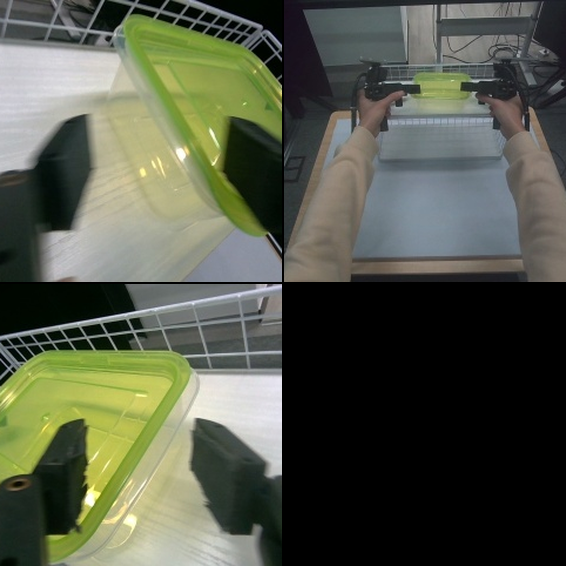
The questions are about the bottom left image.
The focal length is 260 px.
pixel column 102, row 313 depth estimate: 107cm.
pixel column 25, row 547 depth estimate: 5cm.
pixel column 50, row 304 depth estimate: 105cm.
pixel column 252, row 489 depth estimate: 8cm.
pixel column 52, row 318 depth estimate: 108cm.
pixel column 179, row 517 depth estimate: 32cm.
